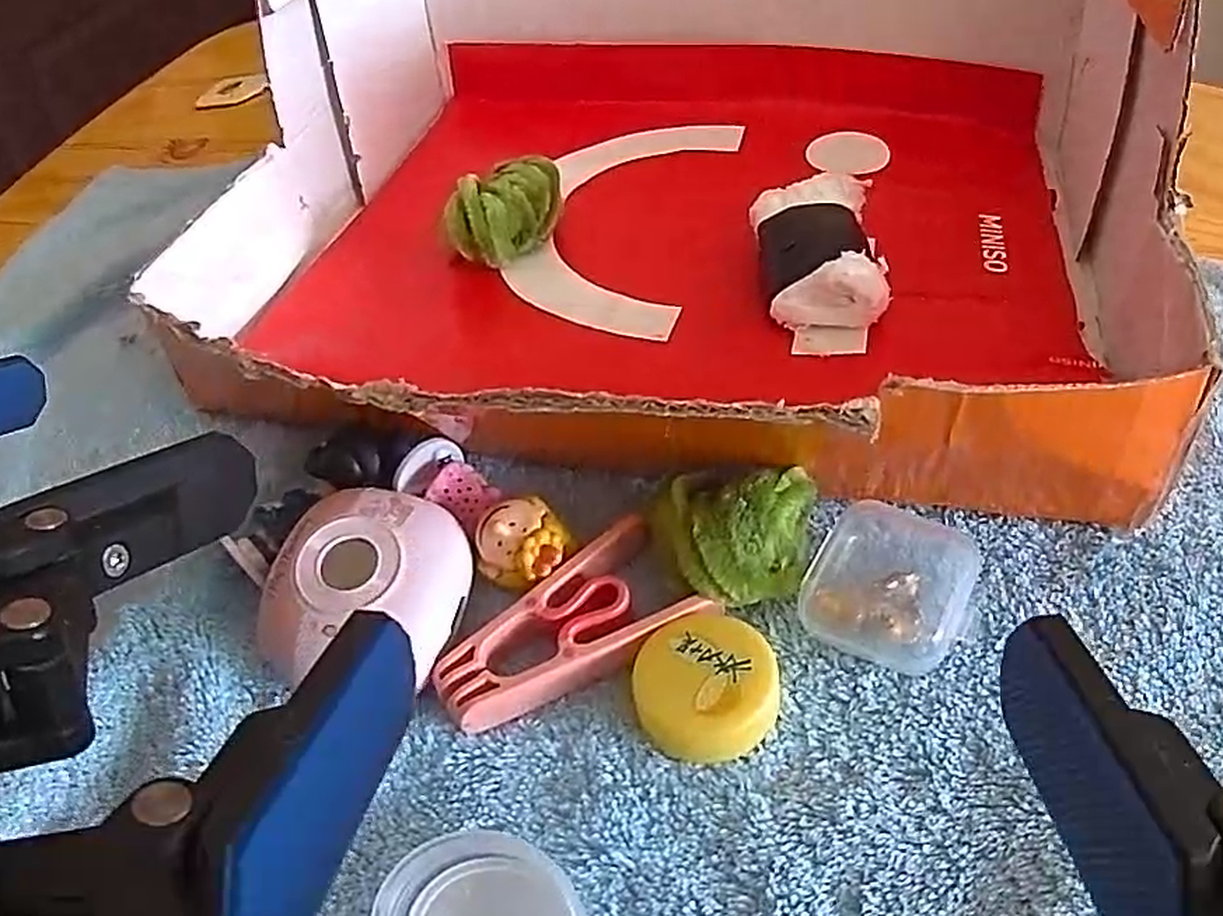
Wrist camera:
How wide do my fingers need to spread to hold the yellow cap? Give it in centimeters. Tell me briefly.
Roughly 3.1 cm.
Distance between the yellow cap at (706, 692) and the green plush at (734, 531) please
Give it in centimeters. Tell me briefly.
Around 3.4 cm.
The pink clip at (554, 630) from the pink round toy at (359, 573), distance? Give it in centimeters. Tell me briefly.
About 4.4 cm, straight-line.
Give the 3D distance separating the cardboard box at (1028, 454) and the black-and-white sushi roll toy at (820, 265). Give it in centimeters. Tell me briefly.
Roughly 8.8 cm in a straight line.
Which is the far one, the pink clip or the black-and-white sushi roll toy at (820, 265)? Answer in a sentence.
The black-and-white sushi roll toy lies farther out.
